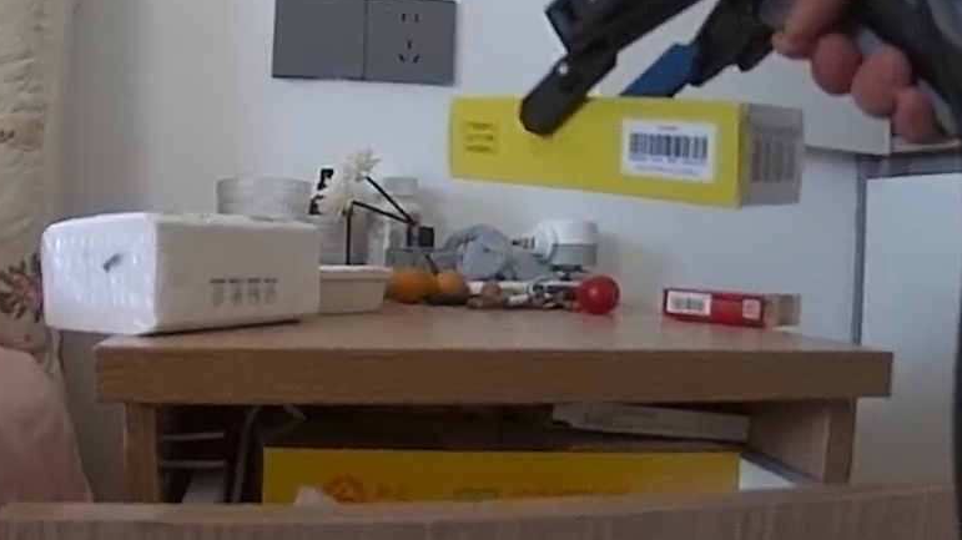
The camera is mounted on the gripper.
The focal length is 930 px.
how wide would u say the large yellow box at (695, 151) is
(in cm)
3.9
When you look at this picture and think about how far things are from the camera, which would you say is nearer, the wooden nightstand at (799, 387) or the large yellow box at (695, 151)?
large yellow box
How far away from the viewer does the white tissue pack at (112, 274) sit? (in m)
0.427
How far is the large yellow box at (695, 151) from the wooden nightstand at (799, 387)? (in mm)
163
